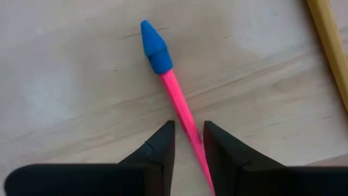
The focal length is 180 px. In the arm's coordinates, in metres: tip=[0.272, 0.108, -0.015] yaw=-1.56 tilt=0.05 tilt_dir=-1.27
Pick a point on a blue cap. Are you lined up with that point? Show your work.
Blue cap: pixel (157, 51)
Spot straight below the gripper: (191, 130)
Offset right in the image ≈ -0.018 m
Offset up in the image ≈ 0.049 m
Image right, in the arm's axes = (cos(yaw), sin(yaw)) = (cos(-1.56), sin(-1.56)) = (0.011, -1.000)
Image up, in the arm's axes = (-sin(yaw), cos(yaw)) = (1.000, 0.011)
Move = offset right × image right + offset up × image up = -0.018 × (0.011, -1.000) + 0.049 × (1.000, 0.011) = (0.049, 0.019) m
New position = tip + move = (0.272, 0.108) + (0.049, 0.019) = (0.321, 0.127) m
Length of the move = √(0.049² + 0.019²) = 0.053 m
Lined up (within 0.02 m)? 0.053 ≥ 0.02, so no
